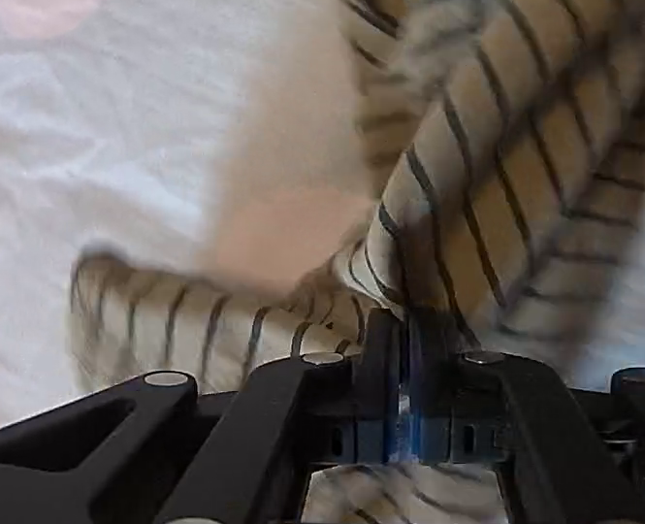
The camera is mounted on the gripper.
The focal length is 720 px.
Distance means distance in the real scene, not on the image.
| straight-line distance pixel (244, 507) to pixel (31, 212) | 24.1 centimetres |
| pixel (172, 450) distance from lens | 8.7 centimetres |
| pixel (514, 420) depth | 8.9 centimetres |
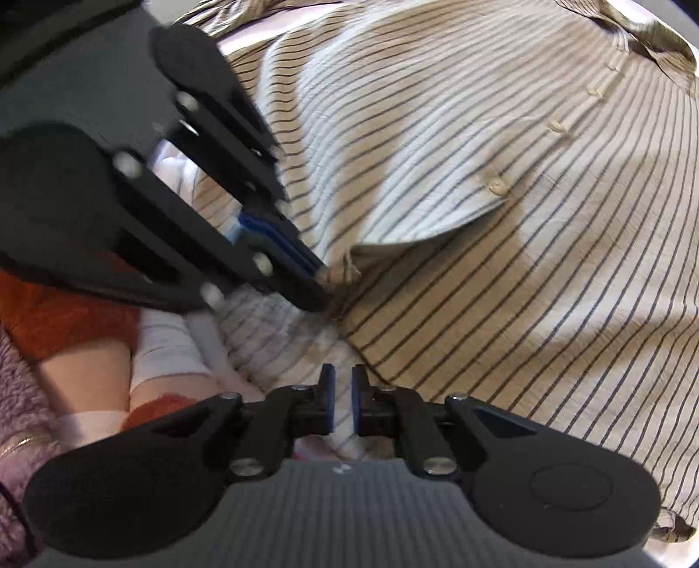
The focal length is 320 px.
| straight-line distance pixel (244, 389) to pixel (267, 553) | 17.3 centimetres |
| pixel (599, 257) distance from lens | 16.4 centimetres |
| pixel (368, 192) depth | 21.1 centimetres |
